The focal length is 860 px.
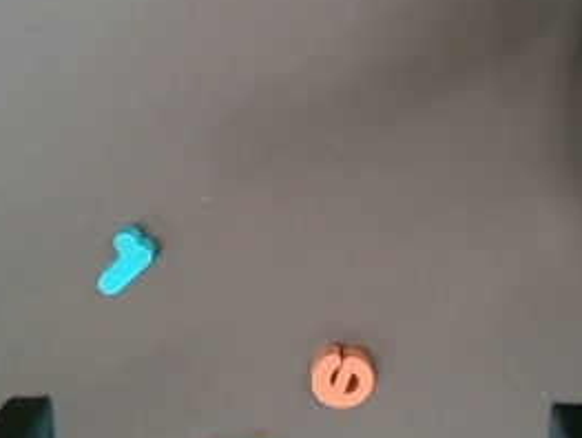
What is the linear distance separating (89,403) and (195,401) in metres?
0.043

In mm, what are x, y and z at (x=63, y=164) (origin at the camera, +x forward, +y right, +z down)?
(326, -84, -21)

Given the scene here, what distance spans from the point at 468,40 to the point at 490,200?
0.213 feet

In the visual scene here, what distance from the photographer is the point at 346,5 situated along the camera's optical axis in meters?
0.301

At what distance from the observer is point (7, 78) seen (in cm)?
31.2

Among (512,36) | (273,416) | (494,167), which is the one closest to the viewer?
(512,36)

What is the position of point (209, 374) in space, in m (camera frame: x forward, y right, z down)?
(0.363, -0.032, 0.062)

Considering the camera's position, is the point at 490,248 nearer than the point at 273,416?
Yes

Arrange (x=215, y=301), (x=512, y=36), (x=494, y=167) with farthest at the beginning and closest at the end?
(x=215, y=301) > (x=494, y=167) > (x=512, y=36)

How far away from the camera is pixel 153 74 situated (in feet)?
1.022

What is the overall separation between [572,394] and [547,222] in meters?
0.084

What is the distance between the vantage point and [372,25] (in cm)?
30.4

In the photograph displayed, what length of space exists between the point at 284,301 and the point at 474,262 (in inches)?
3.06

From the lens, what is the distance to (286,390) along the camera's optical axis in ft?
1.204

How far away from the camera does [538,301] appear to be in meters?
0.351

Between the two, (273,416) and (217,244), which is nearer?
(217,244)

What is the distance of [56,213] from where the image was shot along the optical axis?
1.095 ft

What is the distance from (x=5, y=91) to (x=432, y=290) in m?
0.180

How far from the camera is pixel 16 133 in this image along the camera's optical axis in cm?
32.1

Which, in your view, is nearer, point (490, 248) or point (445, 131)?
point (445, 131)

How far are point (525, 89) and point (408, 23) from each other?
52 mm

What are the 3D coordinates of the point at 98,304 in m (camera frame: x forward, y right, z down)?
(0.350, -0.075, 0.032)

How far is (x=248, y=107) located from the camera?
31.7 cm
